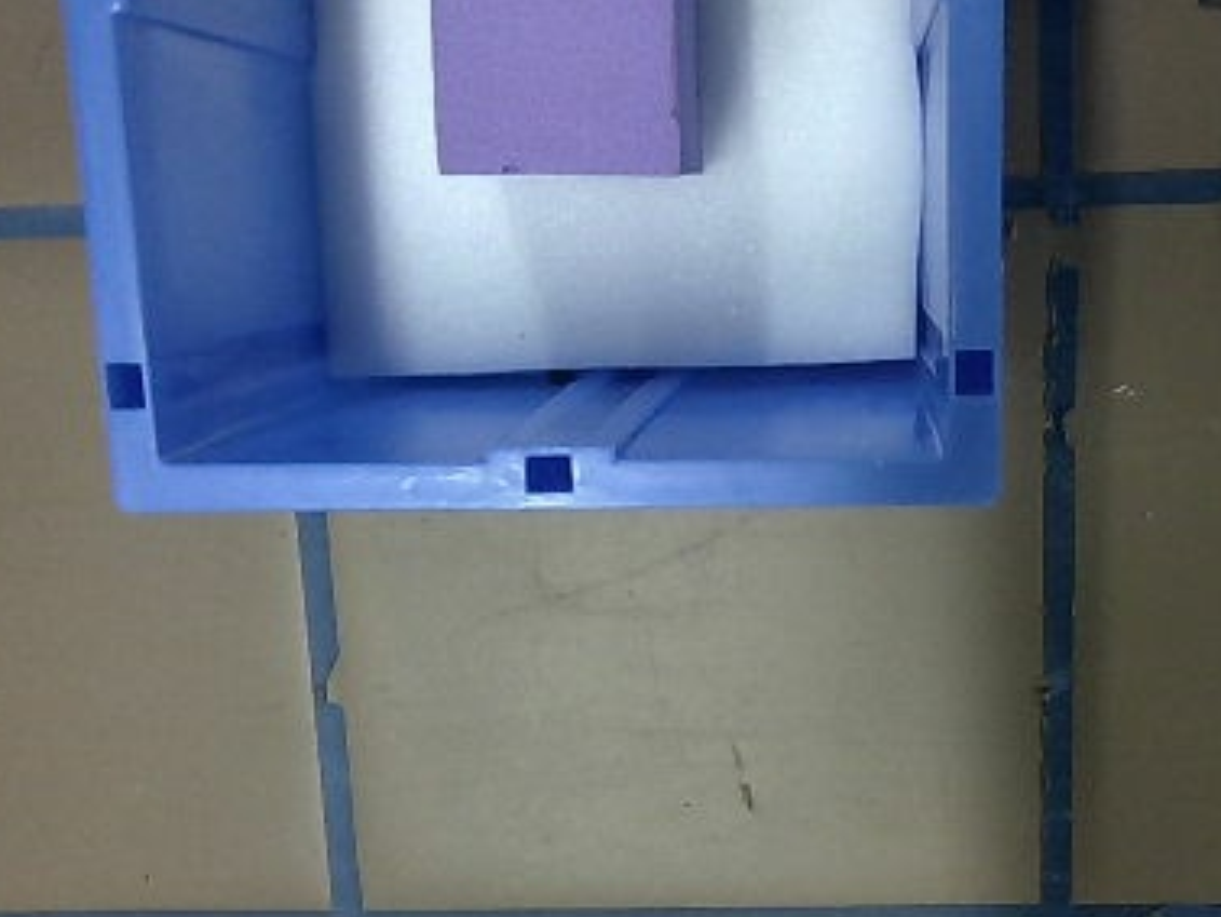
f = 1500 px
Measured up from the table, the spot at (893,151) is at 2.9 cm.
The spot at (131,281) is 13.4 cm above the table.
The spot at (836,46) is 2.8 cm above the table.
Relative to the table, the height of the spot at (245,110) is 7.2 cm.
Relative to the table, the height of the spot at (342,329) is 3.3 cm.
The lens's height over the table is 46.5 cm.
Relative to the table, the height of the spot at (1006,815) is 0.0 cm.
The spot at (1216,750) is 0.0 cm above the table.
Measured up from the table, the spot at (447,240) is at 3.1 cm.
